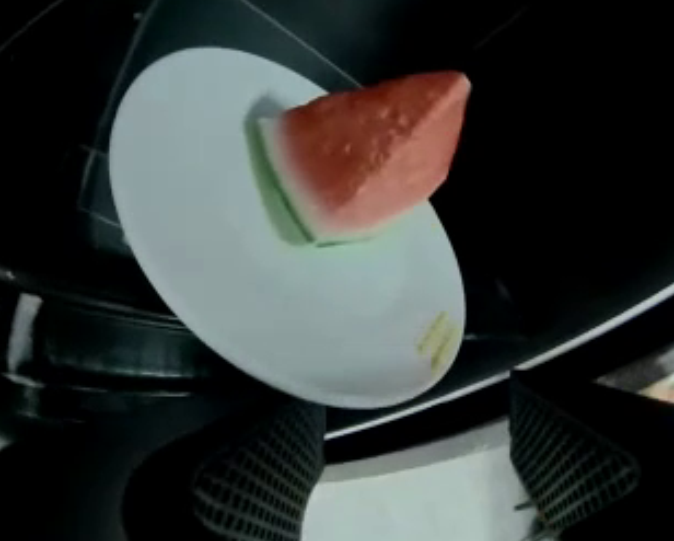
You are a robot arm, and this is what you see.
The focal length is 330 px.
the depth at the spot at (454, 388) (inches)?
=> roughly 10.9 inches
How long would a straight line from the spot at (532, 353) to the spot at (432, 461) be (inches)?
=> roughly 6.0 inches
Of the two, the spot at (532, 353) and the spot at (432, 461), which one is farther back?
=> the spot at (432, 461)
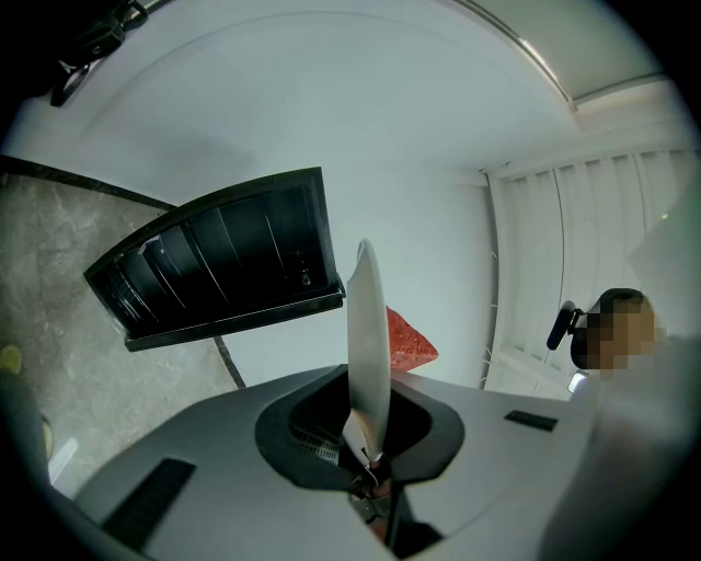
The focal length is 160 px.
the depth at the spot at (434, 333) (inches)?
=> roughly 54.6 inches
How long would a straight line from the spot at (331, 334) to the spot at (322, 323) be (inches)?
=> roughly 4.5 inches
Of the two, the spot at (322, 295) and the spot at (391, 283), which one is farther back?
=> the spot at (391, 283)
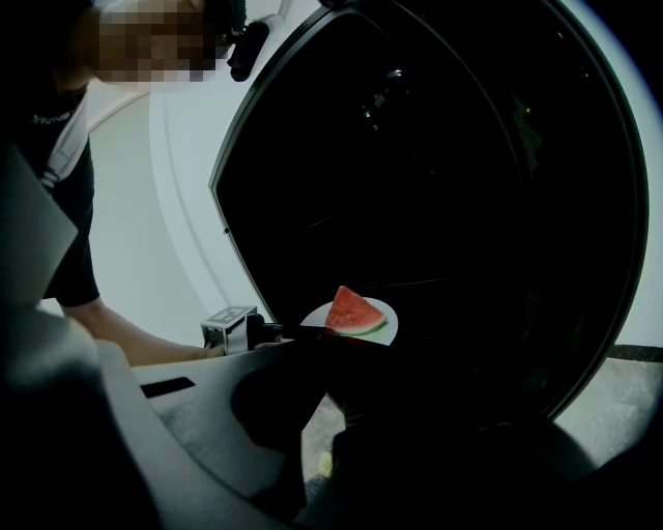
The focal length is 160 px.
the depth at the watermelon at (355, 311) (inches)?
=> roughly 8.0 inches
How long would a straight line from the watermelon at (355, 311) to the spot at (193, 274) be (inches)?
=> roughly 27.2 inches
Of the two, the spot at (225, 249) and the spot at (265, 302), which one is farther back?
=> the spot at (225, 249)
